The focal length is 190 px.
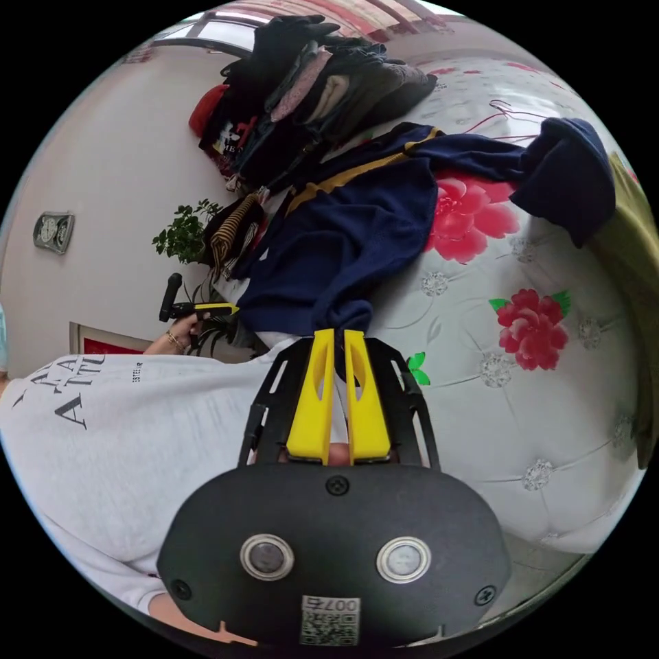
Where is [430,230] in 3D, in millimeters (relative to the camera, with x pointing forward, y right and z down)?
(212, 130, -139)

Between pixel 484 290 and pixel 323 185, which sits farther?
pixel 323 185

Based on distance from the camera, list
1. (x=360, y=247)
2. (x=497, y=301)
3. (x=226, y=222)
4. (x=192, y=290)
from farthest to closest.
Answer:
(x=192, y=290) > (x=226, y=222) > (x=360, y=247) > (x=497, y=301)

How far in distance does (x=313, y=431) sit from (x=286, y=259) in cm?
42.2

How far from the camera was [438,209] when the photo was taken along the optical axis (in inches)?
8.10

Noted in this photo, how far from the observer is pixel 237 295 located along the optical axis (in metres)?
0.66

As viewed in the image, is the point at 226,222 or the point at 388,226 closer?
the point at 388,226

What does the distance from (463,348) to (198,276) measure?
59.38 inches

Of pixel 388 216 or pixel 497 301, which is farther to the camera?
pixel 388 216

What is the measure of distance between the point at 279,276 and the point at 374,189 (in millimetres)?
279

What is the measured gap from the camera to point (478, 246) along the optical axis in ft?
0.55

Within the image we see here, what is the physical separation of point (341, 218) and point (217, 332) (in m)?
1.32

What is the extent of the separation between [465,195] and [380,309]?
0.20 meters

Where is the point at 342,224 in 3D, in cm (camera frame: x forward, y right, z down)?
(30.7, 2.1, -19.6)

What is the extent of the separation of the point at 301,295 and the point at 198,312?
0.894 ft

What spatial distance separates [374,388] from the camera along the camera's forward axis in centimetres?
8.0

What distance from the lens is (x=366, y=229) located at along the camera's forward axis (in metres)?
0.27

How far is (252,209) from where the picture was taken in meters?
0.65

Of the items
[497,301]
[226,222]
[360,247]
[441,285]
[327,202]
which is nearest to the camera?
[497,301]

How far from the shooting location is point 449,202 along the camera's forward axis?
195 millimetres

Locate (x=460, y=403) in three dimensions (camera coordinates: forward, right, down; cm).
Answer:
(15.3, 12.4, 6.4)

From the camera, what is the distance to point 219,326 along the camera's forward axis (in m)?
1.28

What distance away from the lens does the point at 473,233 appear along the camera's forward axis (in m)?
0.17
